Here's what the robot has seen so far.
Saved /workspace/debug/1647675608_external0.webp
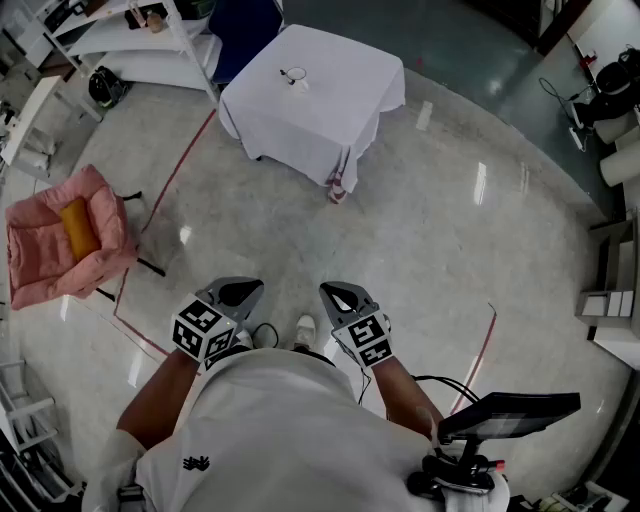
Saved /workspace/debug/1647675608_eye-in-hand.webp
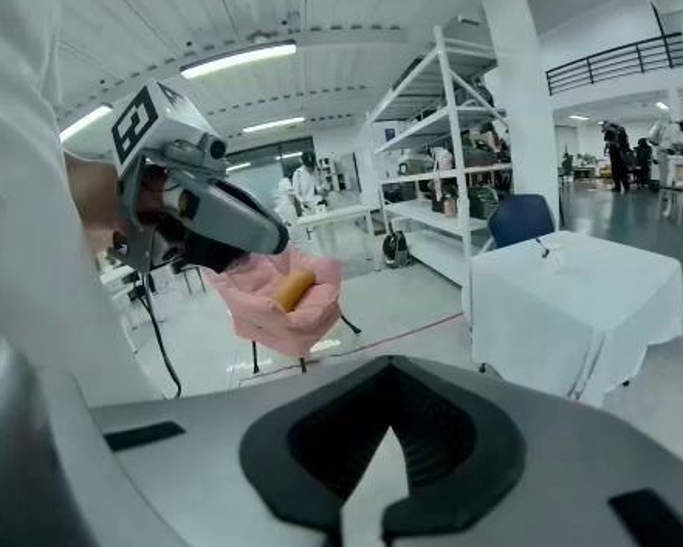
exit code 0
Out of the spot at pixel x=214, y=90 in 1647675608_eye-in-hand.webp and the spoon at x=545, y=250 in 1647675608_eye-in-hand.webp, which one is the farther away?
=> spot at pixel x=214, y=90 in 1647675608_eye-in-hand.webp
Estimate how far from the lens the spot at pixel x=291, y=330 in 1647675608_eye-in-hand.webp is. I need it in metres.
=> 1.24
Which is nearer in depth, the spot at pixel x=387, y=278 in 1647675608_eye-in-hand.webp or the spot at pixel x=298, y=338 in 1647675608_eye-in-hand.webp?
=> spot at pixel x=298, y=338 in 1647675608_eye-in-hand.webp
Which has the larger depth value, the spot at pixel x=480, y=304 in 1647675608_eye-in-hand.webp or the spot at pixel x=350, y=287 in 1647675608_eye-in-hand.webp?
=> spot at pixel x=350, y=287 in 1647675608_eye-in-hand.webp
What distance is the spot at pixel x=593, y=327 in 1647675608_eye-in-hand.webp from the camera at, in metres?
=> 0.36
